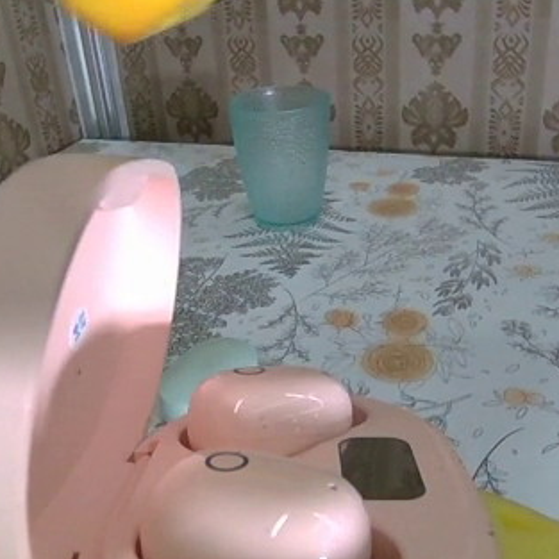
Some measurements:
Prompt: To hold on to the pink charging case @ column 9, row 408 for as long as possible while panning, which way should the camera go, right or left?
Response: left

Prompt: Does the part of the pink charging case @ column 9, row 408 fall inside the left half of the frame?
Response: yes

